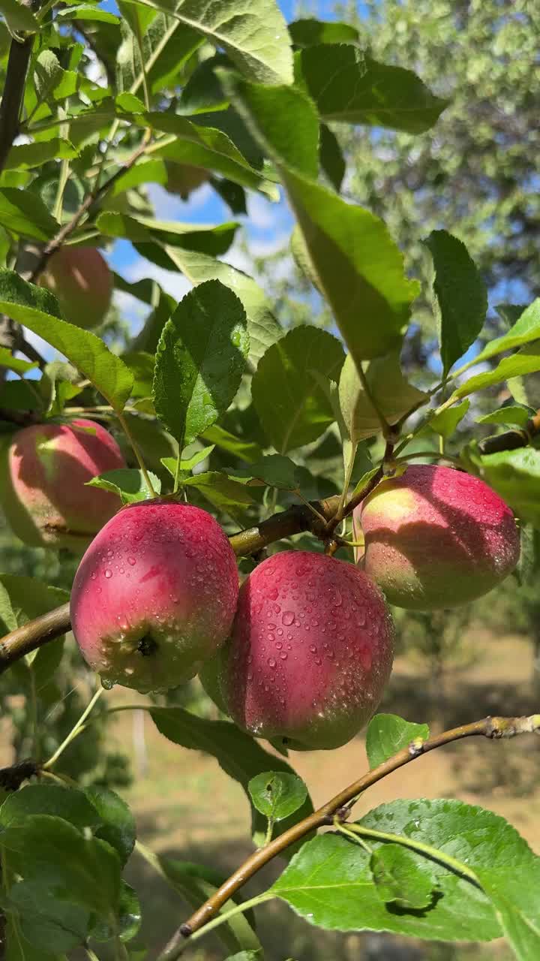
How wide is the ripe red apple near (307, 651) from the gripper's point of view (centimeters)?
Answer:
about 6.8 cm
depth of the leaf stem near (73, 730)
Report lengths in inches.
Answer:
about 21.0 in
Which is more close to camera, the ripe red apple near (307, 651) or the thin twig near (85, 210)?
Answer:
the ripe red apple
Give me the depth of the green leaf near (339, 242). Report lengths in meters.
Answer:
about 0.361 m
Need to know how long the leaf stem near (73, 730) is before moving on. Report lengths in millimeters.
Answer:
about 41 mm
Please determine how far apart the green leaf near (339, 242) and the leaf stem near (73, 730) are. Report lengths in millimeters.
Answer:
about 262 mm
